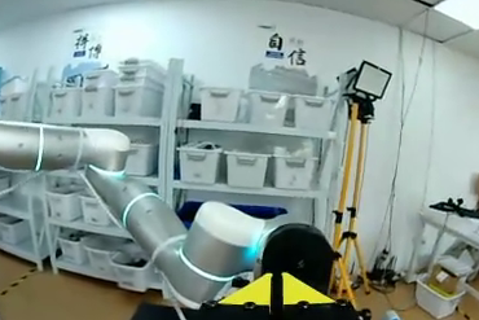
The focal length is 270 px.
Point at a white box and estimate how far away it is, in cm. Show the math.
Pixel: (245, 166)
Endpoints: (227, 169), (266, 169)
Apparent span = 266 − 227 = 39 px
True span ≈ 25.2 cm
Distance = focal length × true span ÷ apparent span = 270 × 25.2 ÷ 39 = 174.5 cm
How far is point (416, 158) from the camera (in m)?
2.572
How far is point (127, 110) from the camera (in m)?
1.700
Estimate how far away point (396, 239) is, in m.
2.660
